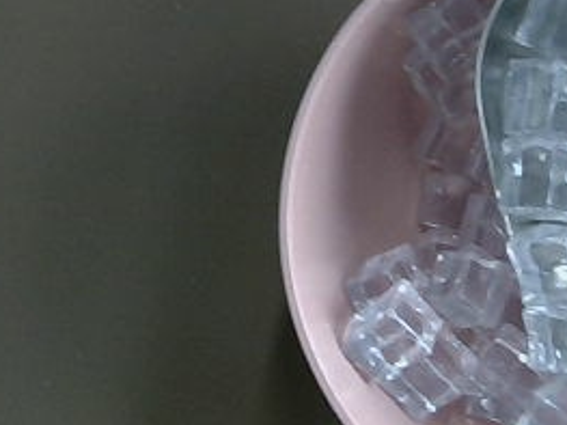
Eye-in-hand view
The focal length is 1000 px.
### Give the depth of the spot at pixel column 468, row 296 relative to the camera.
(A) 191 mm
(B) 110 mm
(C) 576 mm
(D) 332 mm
(D) 332 mm

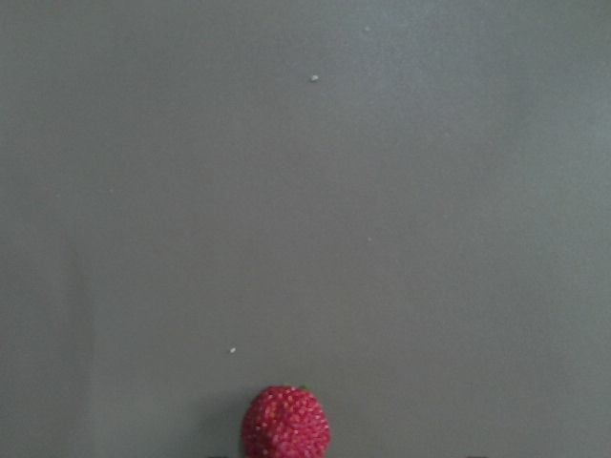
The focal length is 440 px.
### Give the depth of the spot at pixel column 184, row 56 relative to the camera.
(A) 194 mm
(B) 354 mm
(A) 194 mm

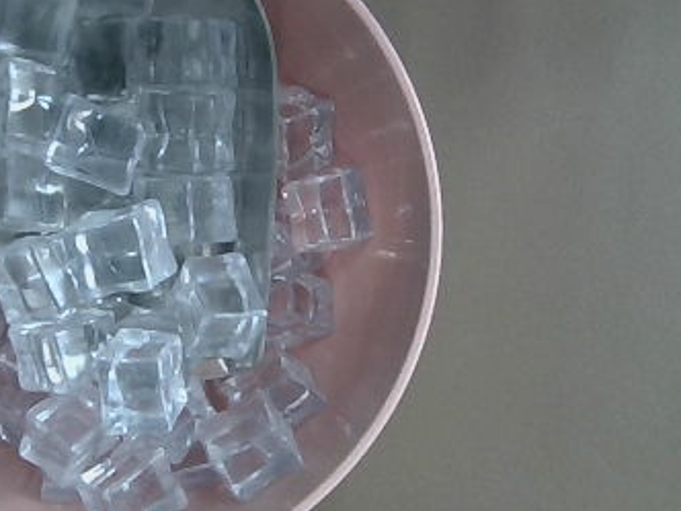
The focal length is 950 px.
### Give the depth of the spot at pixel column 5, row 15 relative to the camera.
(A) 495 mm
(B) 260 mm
(B) 260 mm

